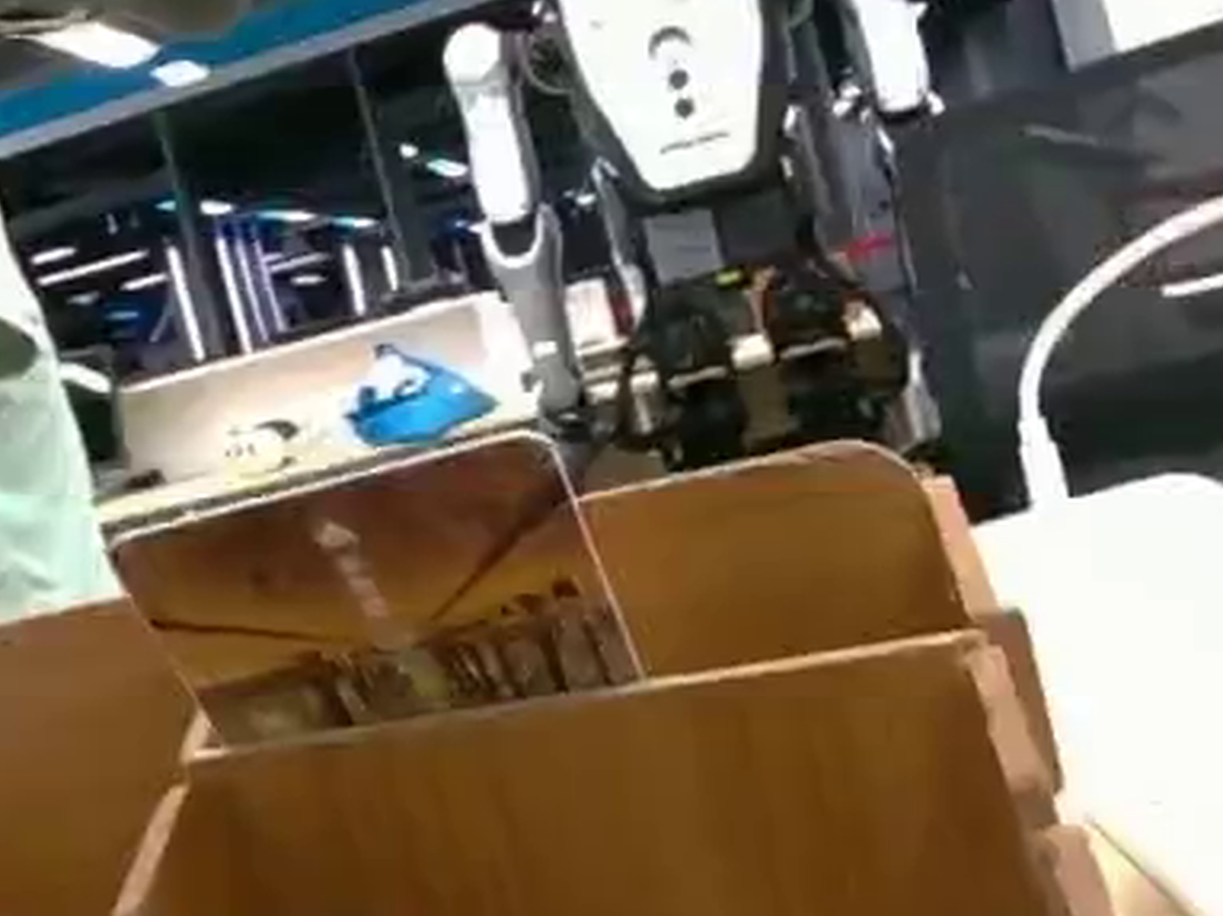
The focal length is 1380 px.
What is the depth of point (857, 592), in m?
0.173
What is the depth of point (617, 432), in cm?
239.7
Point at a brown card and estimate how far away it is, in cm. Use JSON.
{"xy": [387, 595], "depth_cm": 15.4}
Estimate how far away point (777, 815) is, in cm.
15.1
